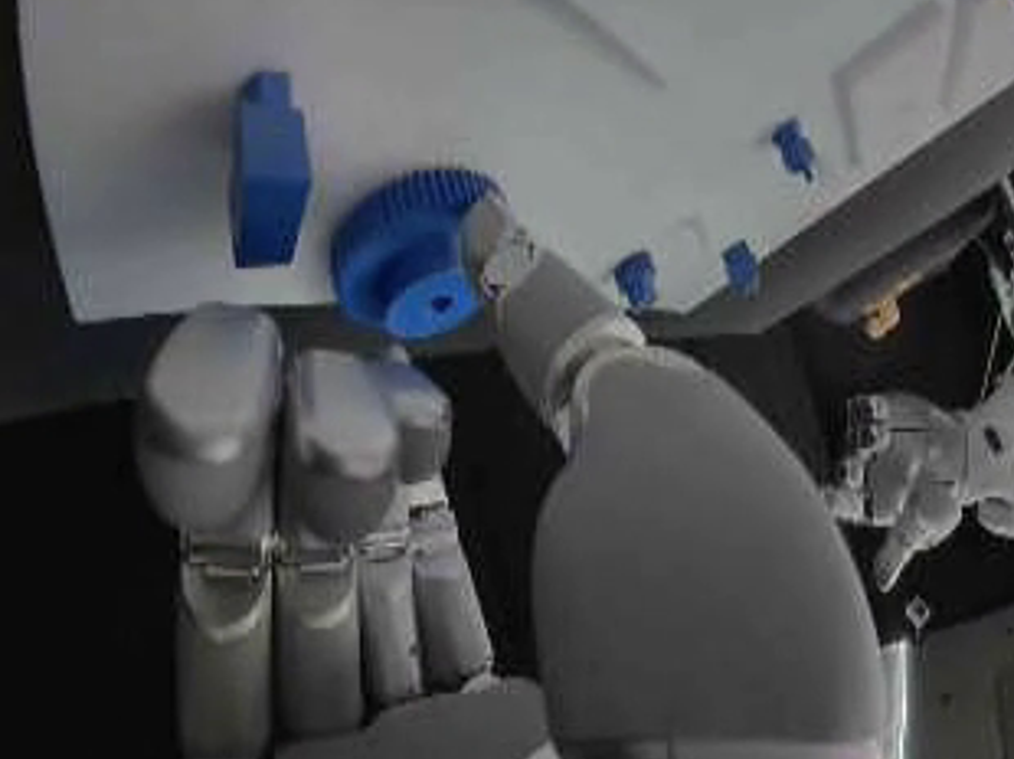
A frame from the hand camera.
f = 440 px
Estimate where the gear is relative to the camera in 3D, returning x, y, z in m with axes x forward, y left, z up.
[0.122, 0.023, 0.040]
